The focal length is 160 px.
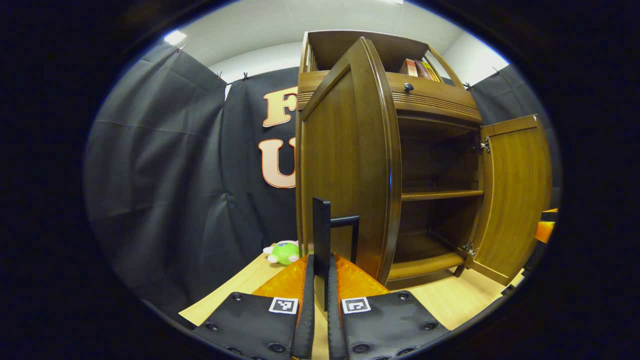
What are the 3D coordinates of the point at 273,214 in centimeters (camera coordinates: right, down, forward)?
(-27.5, 21.7, 91.3)

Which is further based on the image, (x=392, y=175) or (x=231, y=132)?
(x=231, y=132)

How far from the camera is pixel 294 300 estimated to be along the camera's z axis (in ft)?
0.205

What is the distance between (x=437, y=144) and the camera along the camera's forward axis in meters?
0.539

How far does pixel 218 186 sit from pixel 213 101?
63.3 cm

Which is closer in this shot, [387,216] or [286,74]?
[387,216]

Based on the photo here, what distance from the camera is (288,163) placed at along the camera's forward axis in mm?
826

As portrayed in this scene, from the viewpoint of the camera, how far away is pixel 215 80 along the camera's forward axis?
0.715 meters

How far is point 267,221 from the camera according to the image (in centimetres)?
93.1

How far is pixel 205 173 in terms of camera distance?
69.7 cm

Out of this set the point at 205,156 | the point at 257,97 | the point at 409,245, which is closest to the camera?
the point at 409,245

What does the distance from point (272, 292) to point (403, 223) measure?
0.709 m

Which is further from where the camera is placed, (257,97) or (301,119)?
(257,97)

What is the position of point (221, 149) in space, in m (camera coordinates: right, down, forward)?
(-0.592, -0.224, 0.820)

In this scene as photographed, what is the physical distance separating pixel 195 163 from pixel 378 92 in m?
0.854

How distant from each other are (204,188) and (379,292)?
883mm

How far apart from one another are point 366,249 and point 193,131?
3.000ft

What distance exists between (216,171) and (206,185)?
121 millimetres

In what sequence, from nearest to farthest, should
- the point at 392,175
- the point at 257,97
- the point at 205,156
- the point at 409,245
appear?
the point at 392,175 < the point at 409,245 < the point at 205,156 < the point at 257,97

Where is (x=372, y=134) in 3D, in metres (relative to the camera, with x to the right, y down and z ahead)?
(0.047, -0.047, 0.129)

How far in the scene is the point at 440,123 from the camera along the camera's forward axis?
11.65 inches

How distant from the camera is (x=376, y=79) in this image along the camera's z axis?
0.112 m

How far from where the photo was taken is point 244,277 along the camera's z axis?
43.3 cm
